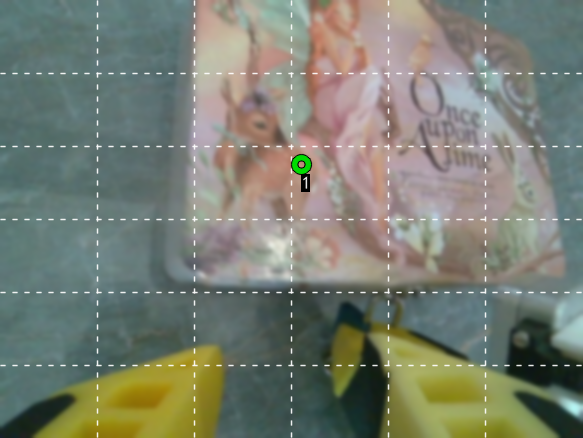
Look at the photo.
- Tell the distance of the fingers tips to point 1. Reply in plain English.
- The distance separating point 1 from the fingertips is 8.9 centimeters.
